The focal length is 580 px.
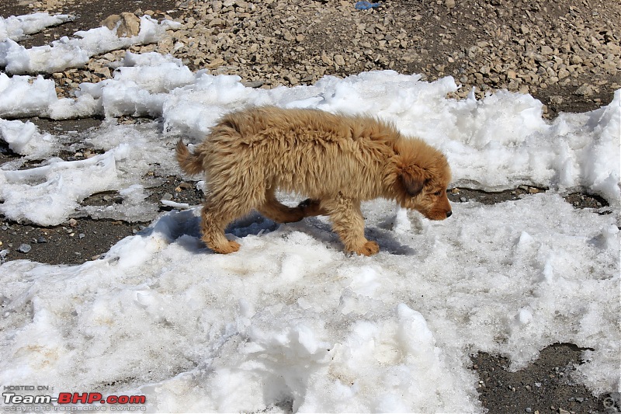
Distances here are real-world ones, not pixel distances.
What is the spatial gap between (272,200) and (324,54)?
4.33m

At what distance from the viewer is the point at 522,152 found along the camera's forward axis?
23.7 ft

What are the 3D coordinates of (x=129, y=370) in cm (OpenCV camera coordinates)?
(-139, 126, 448)

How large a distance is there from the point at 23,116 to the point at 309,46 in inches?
182

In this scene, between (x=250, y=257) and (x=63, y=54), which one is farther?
(x=63, y=54)

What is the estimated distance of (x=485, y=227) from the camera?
20.1 feet

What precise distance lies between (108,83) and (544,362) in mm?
7378

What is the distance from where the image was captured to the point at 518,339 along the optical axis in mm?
4836

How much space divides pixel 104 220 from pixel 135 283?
5.23 feet

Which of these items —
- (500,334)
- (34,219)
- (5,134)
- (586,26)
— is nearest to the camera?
(500,334)

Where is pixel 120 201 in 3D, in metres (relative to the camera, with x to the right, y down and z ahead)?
(-2.26, -0.06, 6.95)

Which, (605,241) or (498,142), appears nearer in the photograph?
(605,241)

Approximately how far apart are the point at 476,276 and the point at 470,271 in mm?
96

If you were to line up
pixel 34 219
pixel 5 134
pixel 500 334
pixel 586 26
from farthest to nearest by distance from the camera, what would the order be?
pixel 586 26
pixel 5 134
pixel 34 219
pixel 500 334

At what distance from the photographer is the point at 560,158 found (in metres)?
7.04

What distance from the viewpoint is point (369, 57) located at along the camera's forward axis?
31.1 feet

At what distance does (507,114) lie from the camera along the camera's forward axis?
7.72 metres

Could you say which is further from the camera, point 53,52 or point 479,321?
point 53,52

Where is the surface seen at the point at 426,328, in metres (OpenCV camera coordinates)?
(0.90, 0.95, 4.54)

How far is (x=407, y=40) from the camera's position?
9695mm

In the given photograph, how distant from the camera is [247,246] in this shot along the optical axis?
5.85 m

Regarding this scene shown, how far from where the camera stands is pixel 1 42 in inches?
415

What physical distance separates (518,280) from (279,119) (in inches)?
105
